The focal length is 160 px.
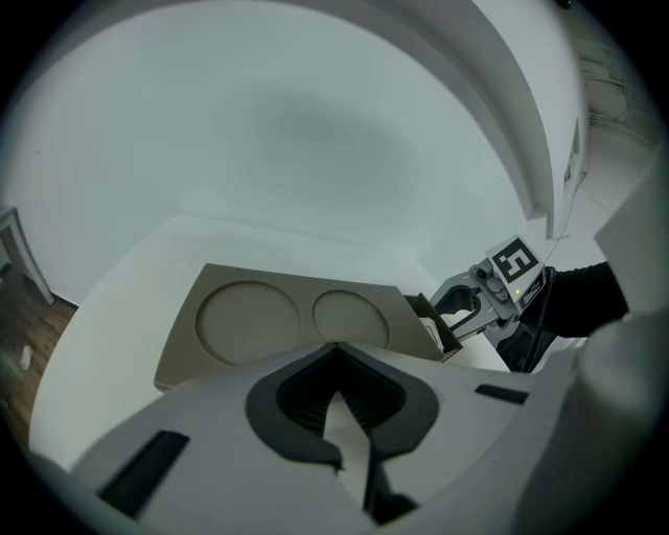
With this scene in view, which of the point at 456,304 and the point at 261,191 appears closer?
the point at 456,304

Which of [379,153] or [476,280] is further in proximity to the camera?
[379,153]

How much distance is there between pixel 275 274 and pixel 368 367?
0.128 metres

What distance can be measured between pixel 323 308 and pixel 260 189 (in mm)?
331

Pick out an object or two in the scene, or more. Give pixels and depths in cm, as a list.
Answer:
- beige drawer box [283, 315]: 12.7 cm

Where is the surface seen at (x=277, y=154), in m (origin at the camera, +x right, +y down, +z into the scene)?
(-0.126, -0.252, 0.294)

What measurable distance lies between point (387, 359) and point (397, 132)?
1.581 feet

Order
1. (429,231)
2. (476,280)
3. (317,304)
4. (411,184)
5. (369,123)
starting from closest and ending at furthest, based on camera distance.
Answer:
(317,304)
(476,280)
(369,123)
(411,184)
(429,231)

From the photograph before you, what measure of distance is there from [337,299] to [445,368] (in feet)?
0.397

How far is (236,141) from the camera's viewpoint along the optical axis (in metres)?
0.253

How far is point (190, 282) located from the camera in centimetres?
17.8

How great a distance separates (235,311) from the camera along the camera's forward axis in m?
0.111

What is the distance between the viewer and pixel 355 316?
15.5cm

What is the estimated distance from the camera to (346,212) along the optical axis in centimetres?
42.0

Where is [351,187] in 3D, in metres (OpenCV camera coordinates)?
(0.045, -0.208, 0.381)

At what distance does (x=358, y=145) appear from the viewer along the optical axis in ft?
1.053

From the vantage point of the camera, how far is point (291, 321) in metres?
0.125

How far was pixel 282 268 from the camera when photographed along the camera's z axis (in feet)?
0.923
